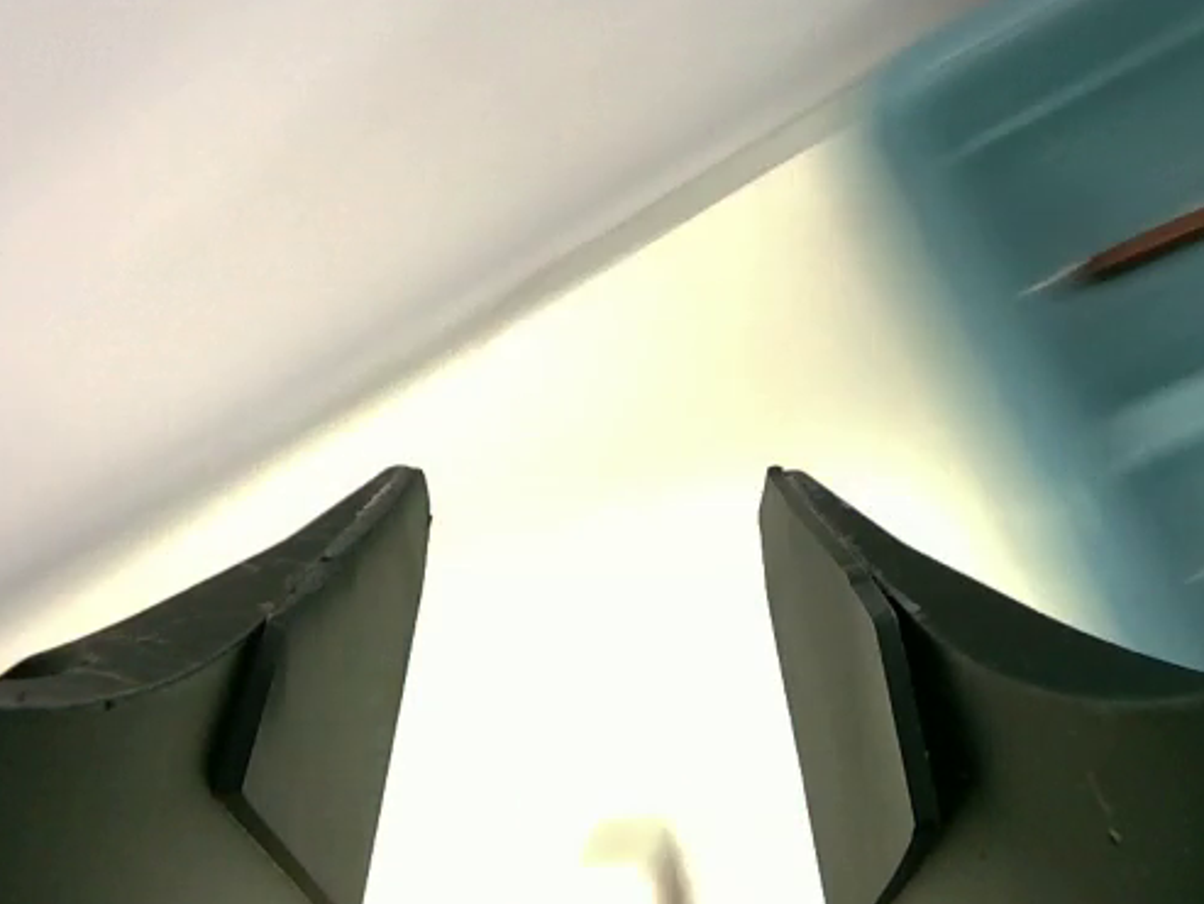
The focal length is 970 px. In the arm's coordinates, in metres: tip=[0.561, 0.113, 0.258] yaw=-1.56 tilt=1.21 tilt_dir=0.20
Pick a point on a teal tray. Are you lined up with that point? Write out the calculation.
Teal tray: at (1193, 397)
Spot straight below the gripper: (908, 591)
Offset right in the picture ≈ 0.099 m
Offset up in the picture ≈ 0.050 m
Picture right, in the arm's axes = (cos(yaw), sin(yaw)) = (cos(-1.56), sin(-1.56)) = (0.011, -1.000)
Picture up, in the arm's axes = (-sin(yaw), cos(yaw)) = (1.000, 0.011)
Move = offset right * picture right + offset up * picture up = 0.099 * (0.011, -1.000) + 0.050 * (1.000, 0.011) = (0.051, -0.098) m
Target = tip + move = (0.561, 0.113) + (0.051, -0.098) = (0.612, 0.015) m
Length of the move = sqrt(0.051^2 + (-0.098)^2) = 0.110 m
Lined up (within 0.02 m)? 0.110 >= 0.02, so no
